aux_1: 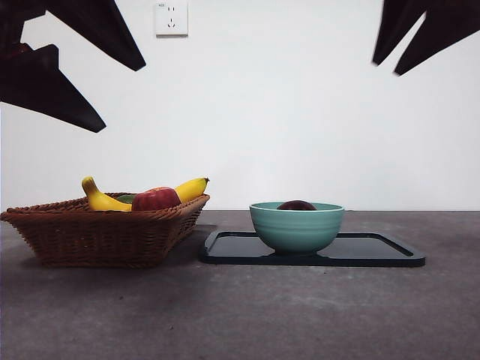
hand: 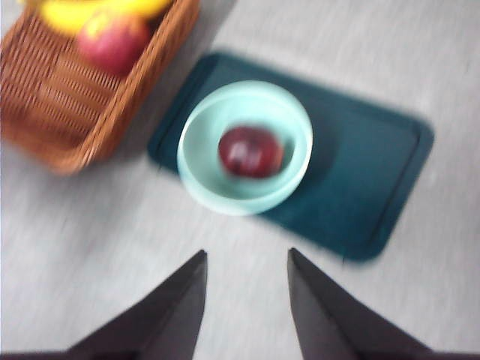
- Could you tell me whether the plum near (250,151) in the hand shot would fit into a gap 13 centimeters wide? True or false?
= True.
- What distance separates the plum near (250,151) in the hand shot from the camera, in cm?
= 29.5
